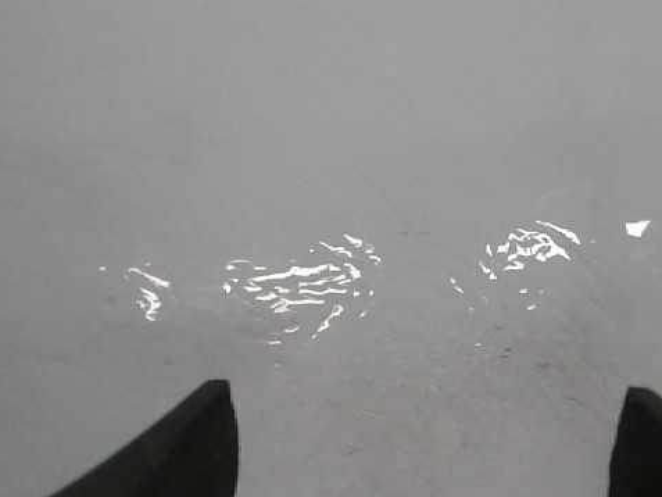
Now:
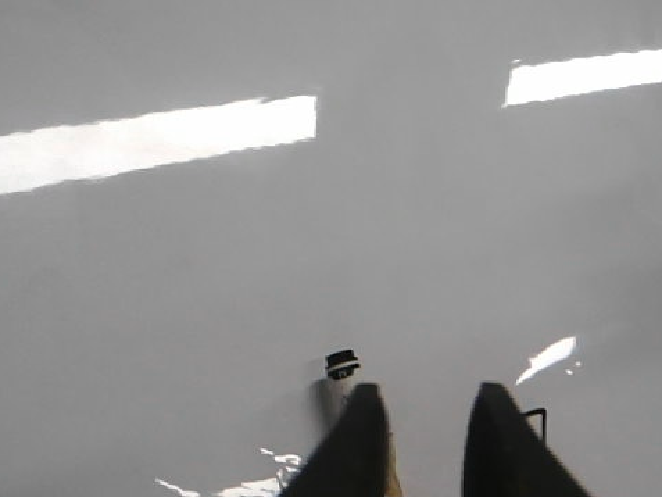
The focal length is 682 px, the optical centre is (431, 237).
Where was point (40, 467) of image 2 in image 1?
[276, 131]
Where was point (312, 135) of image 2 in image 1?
out of view
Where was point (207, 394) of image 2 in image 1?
[440, 113]
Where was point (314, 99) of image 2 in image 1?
out of view
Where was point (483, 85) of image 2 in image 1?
out of view
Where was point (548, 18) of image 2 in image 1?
out of view
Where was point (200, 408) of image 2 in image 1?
[431, 125]
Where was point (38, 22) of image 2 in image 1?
out of view
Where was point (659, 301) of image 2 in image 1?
out of view
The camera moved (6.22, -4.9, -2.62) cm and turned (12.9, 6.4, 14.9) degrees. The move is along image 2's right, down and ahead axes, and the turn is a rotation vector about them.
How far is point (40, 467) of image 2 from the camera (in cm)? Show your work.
Match in image 1: (276, 131)
Lens distortion: small
Corrected for the turn = (276, 131) rotated by (-12.9, -6.4, -14.9) degrees = (192, 338)
Shift in x = 192 - 40 = 152 px
Pixels from centre = 192 - 431 = -239 px
Depth = (focal length * move right - pixels from centre * move ahead) / shift = (682 * 6.22 - (-239) * (-2.62)) / 152 = (4242.04 - 626.18) / 152 = 3615.86 / 152 = 23.8 cm
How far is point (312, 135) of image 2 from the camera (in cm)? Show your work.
Match in image 1: out of view, so can't triangulate
Depth ~ 34.6 cm
